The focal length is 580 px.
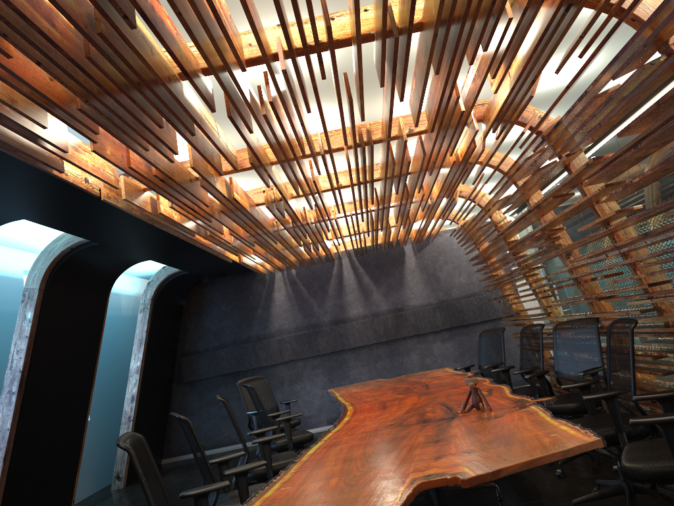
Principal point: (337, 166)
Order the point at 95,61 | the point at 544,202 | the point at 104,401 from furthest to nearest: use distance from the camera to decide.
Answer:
the point at 104,401
the point at 544,202
the point at 95,61

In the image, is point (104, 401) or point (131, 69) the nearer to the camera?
point (131, 69)

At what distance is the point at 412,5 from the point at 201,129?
5.30ft

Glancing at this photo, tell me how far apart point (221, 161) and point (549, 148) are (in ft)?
9.24

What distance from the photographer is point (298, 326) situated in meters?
10.9

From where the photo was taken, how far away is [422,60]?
3.52 meters

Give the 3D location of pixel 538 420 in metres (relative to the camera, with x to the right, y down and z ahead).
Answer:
(1.18, 1.49, 3.40)

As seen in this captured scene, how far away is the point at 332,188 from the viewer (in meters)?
5.74

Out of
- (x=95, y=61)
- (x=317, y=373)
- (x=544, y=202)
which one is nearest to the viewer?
(x=95, y=61)

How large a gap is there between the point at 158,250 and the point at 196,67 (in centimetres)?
485

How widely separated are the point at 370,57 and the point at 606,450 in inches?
133

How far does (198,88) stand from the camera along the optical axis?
3.15 meters

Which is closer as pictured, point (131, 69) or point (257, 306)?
point (131, 69)

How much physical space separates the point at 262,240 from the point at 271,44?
15.8 feet

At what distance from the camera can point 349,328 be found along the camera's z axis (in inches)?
424

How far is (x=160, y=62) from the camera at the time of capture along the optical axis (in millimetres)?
2998

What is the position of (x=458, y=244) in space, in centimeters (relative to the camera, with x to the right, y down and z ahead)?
(234, 151, 1110)

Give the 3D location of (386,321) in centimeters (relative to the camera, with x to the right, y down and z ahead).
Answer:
(93, 289, 1077)

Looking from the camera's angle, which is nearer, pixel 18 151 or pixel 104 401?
pixel 18 151

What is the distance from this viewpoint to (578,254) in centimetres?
609

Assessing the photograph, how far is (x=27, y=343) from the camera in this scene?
6184 millimetres

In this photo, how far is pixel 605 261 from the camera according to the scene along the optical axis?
735 cm

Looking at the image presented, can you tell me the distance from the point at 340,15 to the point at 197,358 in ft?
29.8
